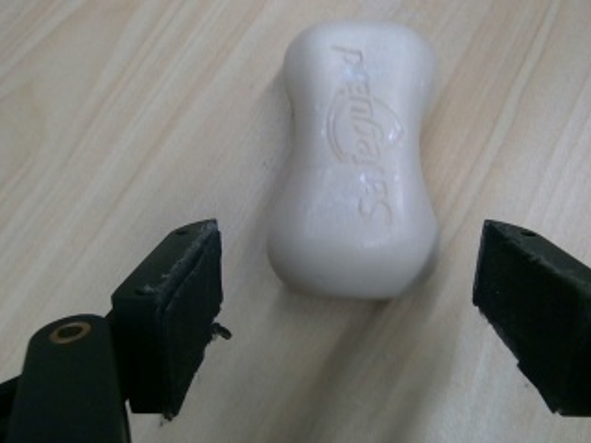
the spot at pixel (329, 91) depth value (centimeters):
12
camera depth of the spot at pixel (416, 98) (centimeters):
12
the spot at pixel (538, 21) depth value (centimeters):
16
